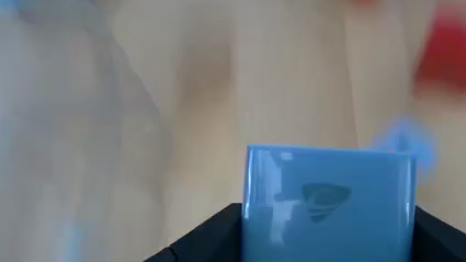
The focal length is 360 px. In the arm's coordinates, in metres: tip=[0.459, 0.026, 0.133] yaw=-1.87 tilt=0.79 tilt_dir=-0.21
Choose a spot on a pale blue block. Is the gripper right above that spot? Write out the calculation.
Pale blue block: pixel (328, 243)
Where the gripper would land: (317, 220)
Offset right in the picture: about 0.002 m
Offset up in the picture: about -0.011 m
Picture right, in the arm's axes = (cos(yaw), sin(yaw)) = (cos(-1.87), sin(-1.87)) = (-0.295, -0.956)
Picture up, in the arm's axes = (-sin(yaw), cos(yaw)) = (0.956, -0.295)
Move = offset right * picture right + offset up * picture up = 0.002 * (-0.295, -0.956) + (-0.011) * (0.956, -0.295) = (-0.011, 0.001) m
Goal = tip + move = (0.459, 0.026) + (-0.011, 0.001) = (0.448, 0.027) m
Distance to move = sqrt((-0.011)^2 + 0.001^2) = 0.011 m
Lined up (within 0.02 m)? 0.011 < 0.02, so yes
